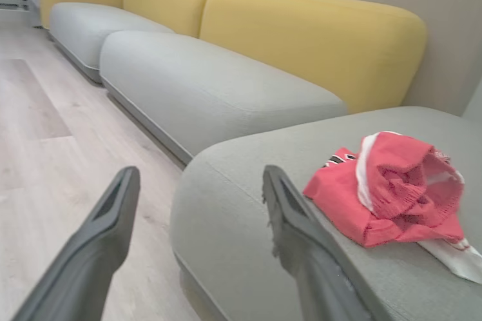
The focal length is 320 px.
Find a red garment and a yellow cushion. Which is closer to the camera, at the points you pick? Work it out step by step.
Red garment: pixel (387, 190), depth: about 40.6 cm
Yellow cushion: pixel (344, 42), depth: about 117.6 cm
Compare the depths: 40.6 < 117.6
Closer: red garment
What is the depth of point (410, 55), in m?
1.145
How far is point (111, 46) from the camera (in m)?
1.519
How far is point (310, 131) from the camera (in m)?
0.727
